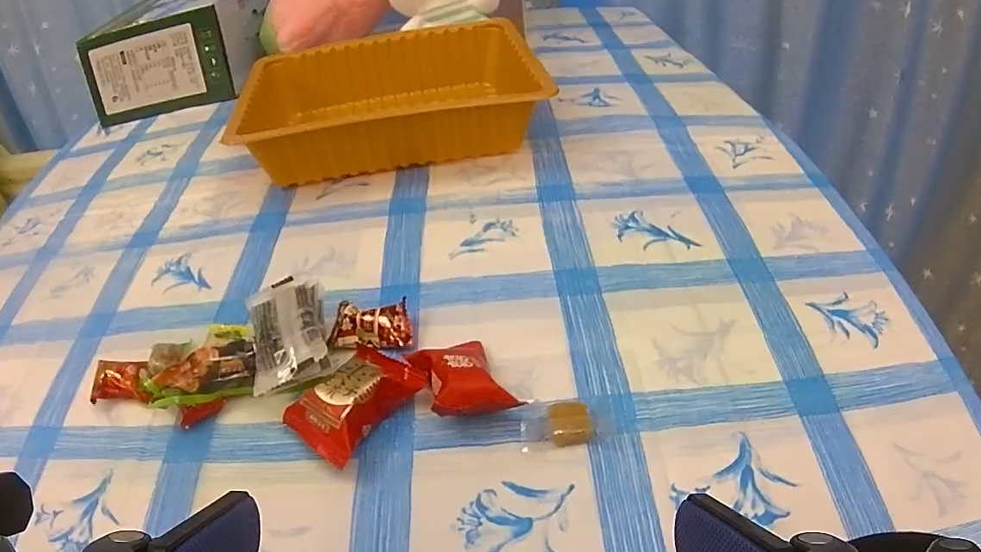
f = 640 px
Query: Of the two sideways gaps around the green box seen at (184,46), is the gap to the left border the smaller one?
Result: Yes
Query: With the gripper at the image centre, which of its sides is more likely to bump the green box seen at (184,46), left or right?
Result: Left
